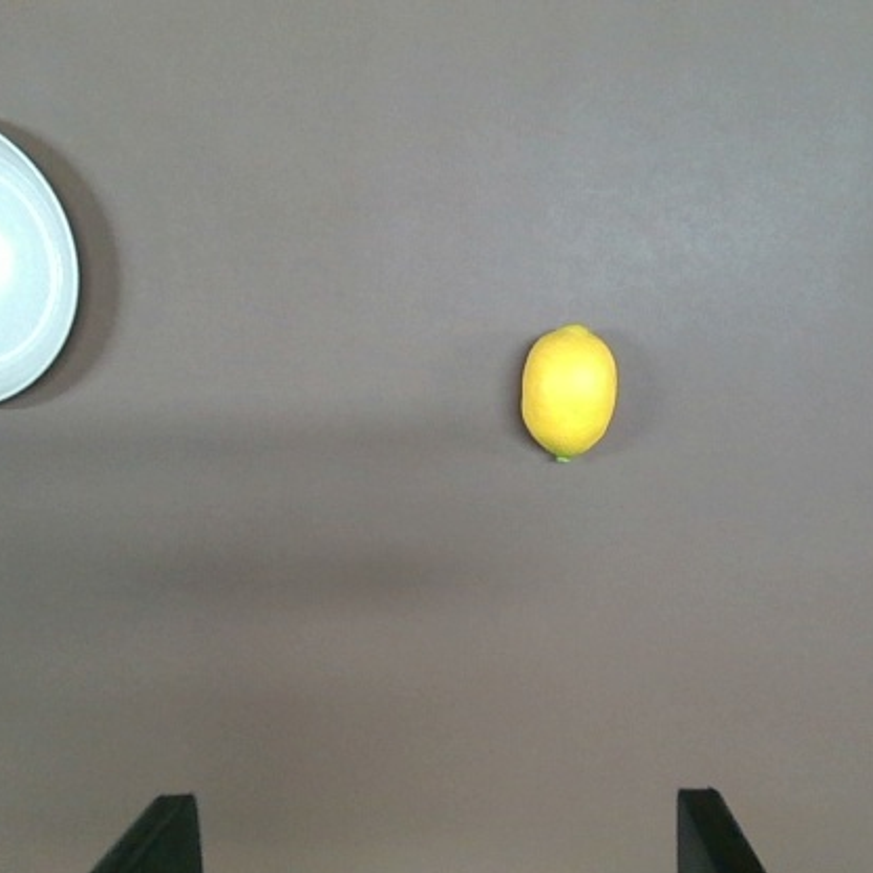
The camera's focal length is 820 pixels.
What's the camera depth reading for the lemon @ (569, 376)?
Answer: 20.4 inches.
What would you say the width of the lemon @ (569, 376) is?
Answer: 2.4 inches.
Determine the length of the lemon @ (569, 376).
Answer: 3.5 inches.
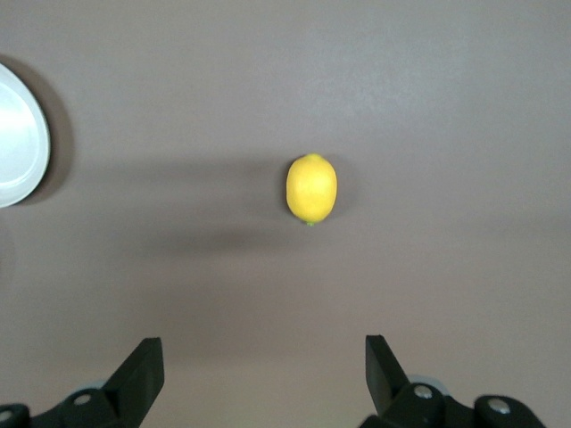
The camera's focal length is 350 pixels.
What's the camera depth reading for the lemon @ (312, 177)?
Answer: 16.1 inches.
